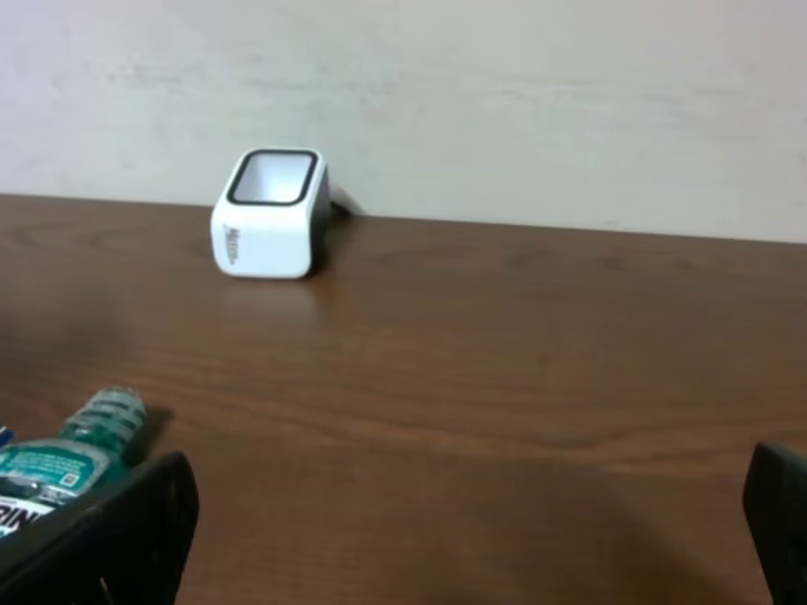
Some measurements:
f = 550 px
Prompt: Quick check: fingertips to the Listerine bottle at (41, 471), along the approach axis, how far? No need to be exact.
Response: Roughly 117 mm.

Prompt: For alignment with the Listerine bottle at (41, 471), is a left correction of the hand required?
Response: Yes.

